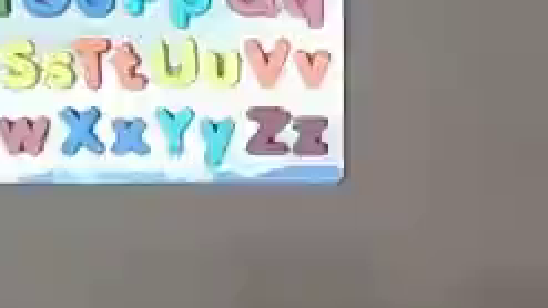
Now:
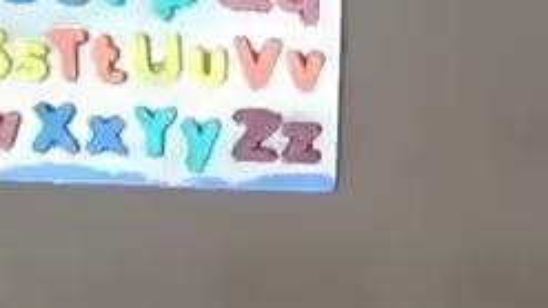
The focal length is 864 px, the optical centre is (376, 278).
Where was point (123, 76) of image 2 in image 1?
[143, 81]
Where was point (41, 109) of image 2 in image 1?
[68, 114]
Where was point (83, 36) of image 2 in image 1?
[105, 45]
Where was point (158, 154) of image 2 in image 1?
[178, 151]
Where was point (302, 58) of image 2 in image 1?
[309, 58]
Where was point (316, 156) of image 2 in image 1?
[324, 148]
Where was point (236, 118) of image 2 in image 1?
[249, 116]
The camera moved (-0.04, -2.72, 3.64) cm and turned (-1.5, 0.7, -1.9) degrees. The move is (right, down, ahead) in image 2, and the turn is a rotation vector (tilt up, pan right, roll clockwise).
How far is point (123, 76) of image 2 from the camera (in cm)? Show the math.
Match in image 1: (143, 81)
Lens distortion: small
Corrected for the turn = (143, 81) rotated by (1.5, -0.7, 1.9) degrees = (137, 48)
Shift in y = 48 - 76 = -28 px
Pixels from centre = 48 - 278 = -230 px
Depth = (focal length × move down - pixels from centre × move ahead) / shift = (864 × (-2.72) - (-230) × 3.64) / (-28) = (-2350.08 - (-837.2)) / (-28) = -1512.88 / (-28) = 54.0 cm
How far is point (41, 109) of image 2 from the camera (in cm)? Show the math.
Match in image 1: (68, 114)
Lens distortion: small
Corrected for the turn = (68, 114) rotated by (1.5, -0.7, 1.9) degrees = (60, 79)
Shift in y = 79 - 109 = -30 px
Pixels from centre = 79 - 278 = -199 px
Depth = (focal length × move down - pixels from centre × move ahead) / shift = (864 × (-2.72) - (-199) × 3.64) / (-30) = (-2350.08 - (-724.36)) / (-30) = -1625.72 / (-30) = 54.2 cm
